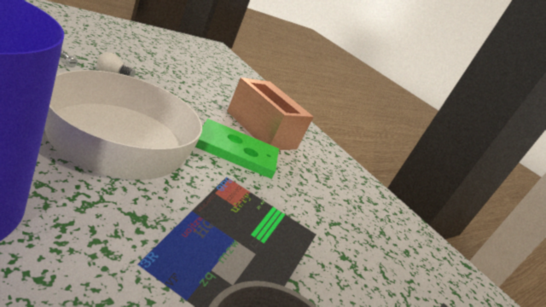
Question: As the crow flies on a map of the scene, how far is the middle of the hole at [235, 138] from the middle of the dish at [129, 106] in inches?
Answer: roughly 5 inches

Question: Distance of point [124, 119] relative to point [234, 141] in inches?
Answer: roughly 5 inches

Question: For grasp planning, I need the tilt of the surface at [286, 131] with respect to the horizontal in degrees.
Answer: roughly 90 deg

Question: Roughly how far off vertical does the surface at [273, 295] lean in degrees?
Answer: roughly 1 deg

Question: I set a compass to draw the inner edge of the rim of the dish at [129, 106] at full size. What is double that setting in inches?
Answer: roughly 5 inches

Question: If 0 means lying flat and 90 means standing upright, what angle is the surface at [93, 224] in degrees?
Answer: roughly 0 deg

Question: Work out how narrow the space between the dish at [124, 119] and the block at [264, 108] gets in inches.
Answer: roughly 4 inches

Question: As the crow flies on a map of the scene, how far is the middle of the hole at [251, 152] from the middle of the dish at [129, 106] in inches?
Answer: roughly 5 inches

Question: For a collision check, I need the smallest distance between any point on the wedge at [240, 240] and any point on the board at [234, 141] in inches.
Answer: roughly 3 inches

